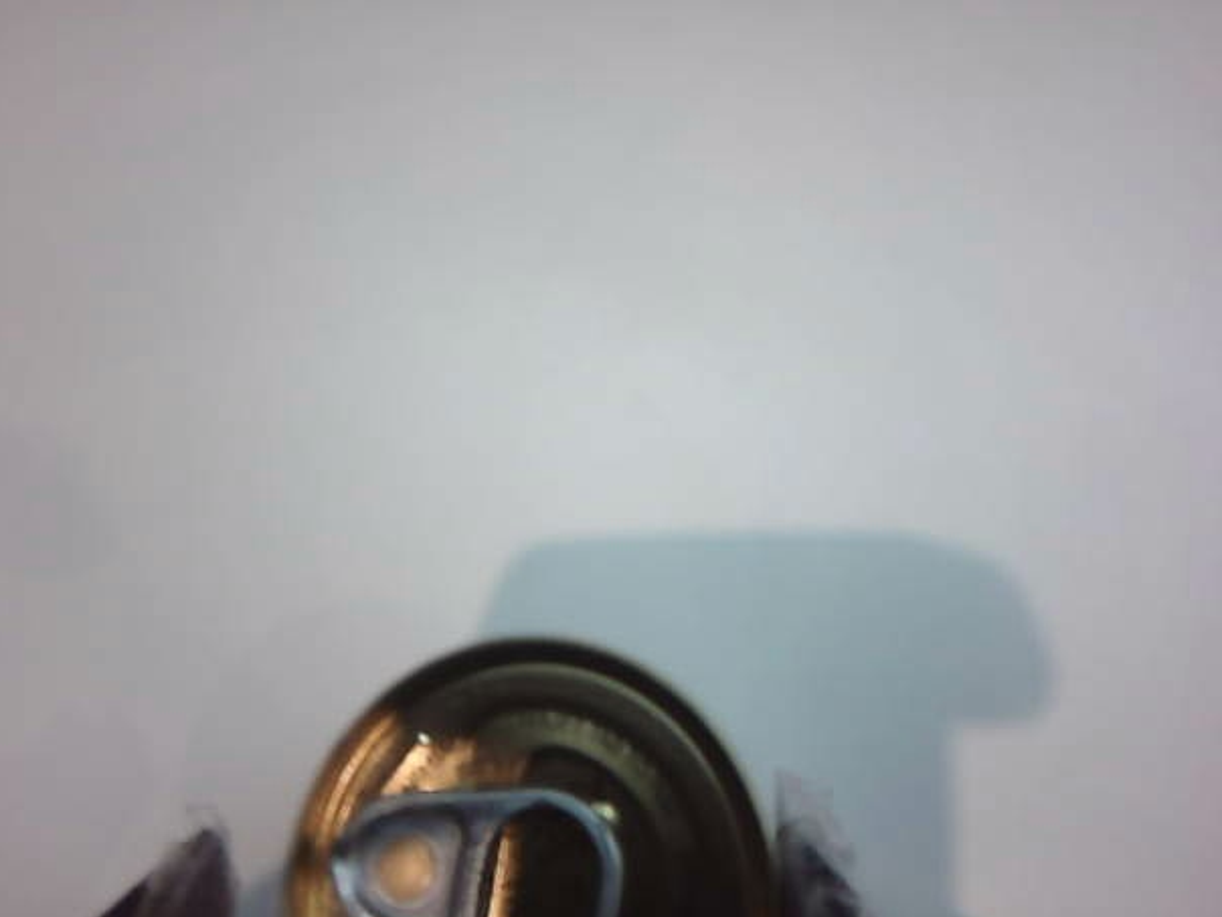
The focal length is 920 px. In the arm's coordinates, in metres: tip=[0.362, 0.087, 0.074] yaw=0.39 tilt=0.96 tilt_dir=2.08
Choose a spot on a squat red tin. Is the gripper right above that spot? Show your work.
Squat red tin: pixel (531, 818)
Spot straight below the gripper: (515, 843)
Offset right in the image ≈ 0.002 m
Offset up in the image ≈ 0.001 m
Image right, in the arm's axes = (cos(yaw), sin(yaw)) = (cos(0.39), sin(0.39)) = (0.925, 0.380)
Image up, in the arm's axes = (-sin(yaw), cos(yaw)) = (-0.380, 0.925)
Move = offset right · image right + offset up · image up = 0.002 · (0.925, 0.380) + 0.001 · (-0.380, 0.925) = (0.001, 0.002) m
Target = tip + move = (0.362, 0.087) + (0.001, 0.002) = (0.363, 0.089) m
Length of the move = √(0.001² + 0.002²) = 0.002 m
Lined up (within 0.02 m)? 0.002 < 0.02, so yes
